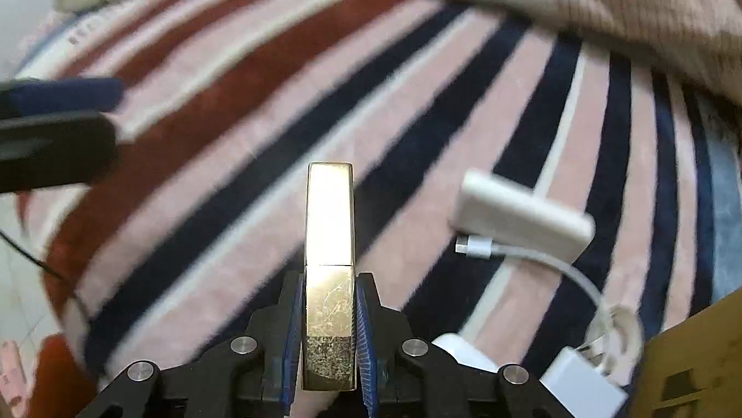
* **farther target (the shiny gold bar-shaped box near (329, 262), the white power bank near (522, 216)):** white power bank
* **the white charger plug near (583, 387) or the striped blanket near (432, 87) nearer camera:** white charger plug
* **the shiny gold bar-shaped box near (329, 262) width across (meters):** 0.017
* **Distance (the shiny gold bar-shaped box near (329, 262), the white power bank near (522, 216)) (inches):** 4.3
